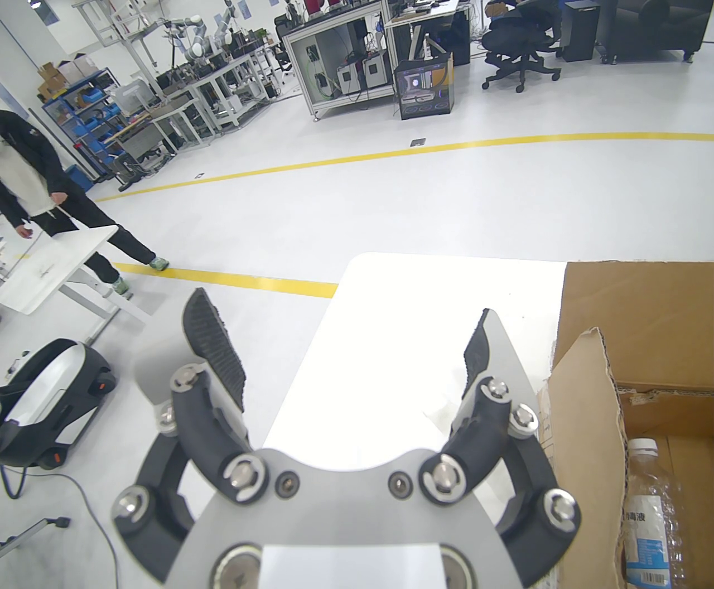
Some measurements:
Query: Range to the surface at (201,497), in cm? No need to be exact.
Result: 103 cm.
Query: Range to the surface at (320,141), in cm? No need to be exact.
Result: 274 cm.
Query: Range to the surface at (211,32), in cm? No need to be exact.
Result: 398 cm.
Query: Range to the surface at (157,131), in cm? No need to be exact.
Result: 414 cm.
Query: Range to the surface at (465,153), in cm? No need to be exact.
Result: 190 cm.
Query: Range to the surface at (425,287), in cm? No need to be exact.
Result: 57 cm.
